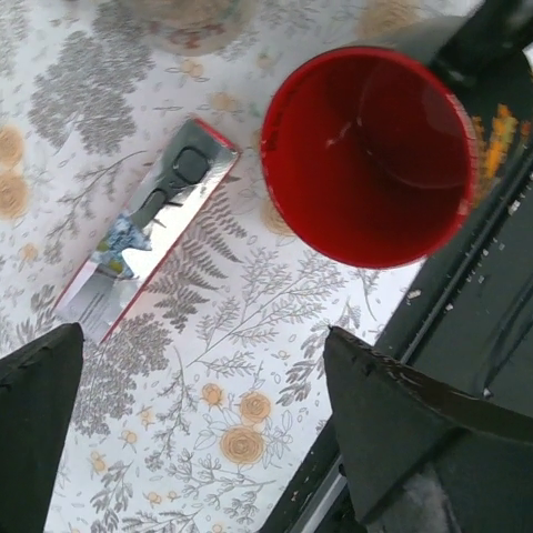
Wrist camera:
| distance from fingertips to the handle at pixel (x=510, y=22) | 15.4 cm |
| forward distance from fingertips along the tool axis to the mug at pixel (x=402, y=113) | 16.7 cm |
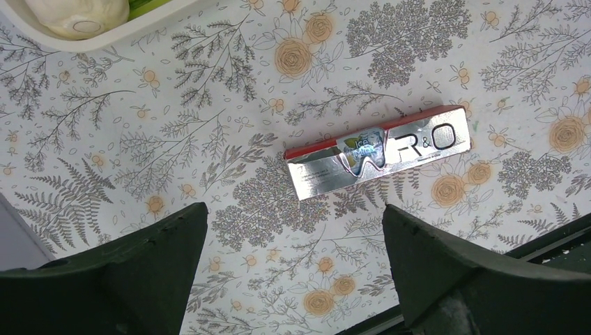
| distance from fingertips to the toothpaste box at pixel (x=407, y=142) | 19.5 cm |
